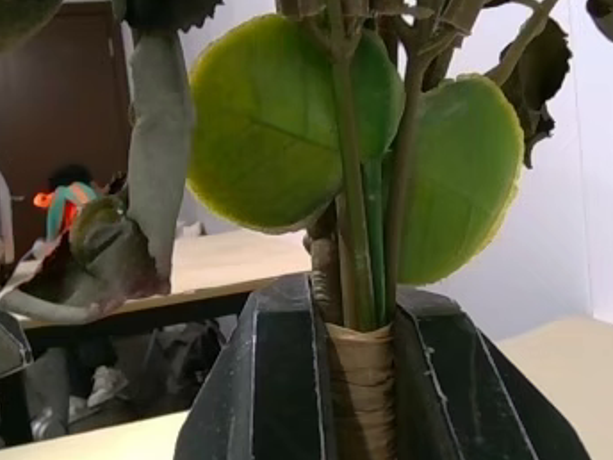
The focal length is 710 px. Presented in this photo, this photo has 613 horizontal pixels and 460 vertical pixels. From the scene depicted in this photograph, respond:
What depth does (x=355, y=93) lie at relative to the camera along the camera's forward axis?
8.2 cm

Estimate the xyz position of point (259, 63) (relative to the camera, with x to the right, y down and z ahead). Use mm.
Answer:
(-6, -20, 83)

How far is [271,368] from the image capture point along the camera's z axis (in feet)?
0.241

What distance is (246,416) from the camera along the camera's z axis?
66 millimetres

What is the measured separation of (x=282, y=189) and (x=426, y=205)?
1.9cm

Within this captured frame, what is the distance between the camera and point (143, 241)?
3.28 inches

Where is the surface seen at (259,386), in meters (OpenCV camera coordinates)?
(-0.005, 0.016, 0.070)

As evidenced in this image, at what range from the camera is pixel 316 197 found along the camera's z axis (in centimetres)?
8.5

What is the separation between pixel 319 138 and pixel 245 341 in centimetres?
2.5

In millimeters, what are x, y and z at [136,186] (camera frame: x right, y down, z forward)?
(-20, -5, 81)

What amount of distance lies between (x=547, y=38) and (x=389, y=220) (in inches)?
1.96

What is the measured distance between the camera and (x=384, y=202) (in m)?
0.087

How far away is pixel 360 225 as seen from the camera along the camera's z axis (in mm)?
84

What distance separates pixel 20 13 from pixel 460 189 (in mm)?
57

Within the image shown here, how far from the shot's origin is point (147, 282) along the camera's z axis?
0.278ft

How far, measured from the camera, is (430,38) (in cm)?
8.4

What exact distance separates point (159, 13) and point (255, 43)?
0.038 feet

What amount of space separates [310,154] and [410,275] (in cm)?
2.2
